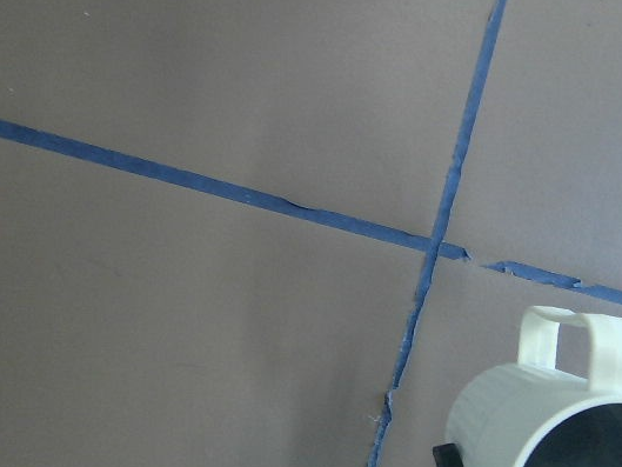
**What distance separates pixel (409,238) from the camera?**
0.378 meters

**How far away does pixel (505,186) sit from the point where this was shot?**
0.391 meters

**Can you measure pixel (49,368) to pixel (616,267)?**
0.408 meters

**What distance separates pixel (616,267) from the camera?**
0.418 meters

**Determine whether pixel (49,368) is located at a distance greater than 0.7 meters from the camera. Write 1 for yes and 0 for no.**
0

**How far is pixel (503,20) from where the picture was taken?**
0.381 meters

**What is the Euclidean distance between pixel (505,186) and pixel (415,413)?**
0.175 meters

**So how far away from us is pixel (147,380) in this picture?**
0.347 meters

